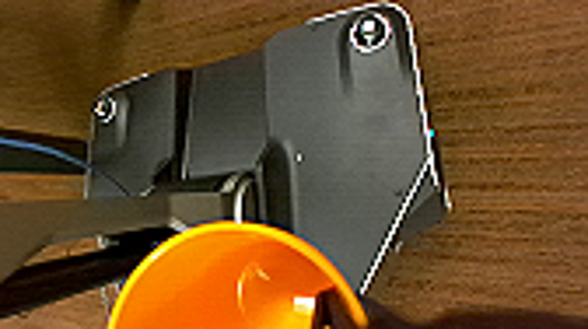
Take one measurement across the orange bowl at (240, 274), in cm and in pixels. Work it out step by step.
Physical size ≈ 8.6 cm
Edges: (131, 274), (341, 274)
Size in pixels = 341 - 131 = 210 px
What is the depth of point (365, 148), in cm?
43.1
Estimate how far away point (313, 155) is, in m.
0.456
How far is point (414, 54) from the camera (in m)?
0.432
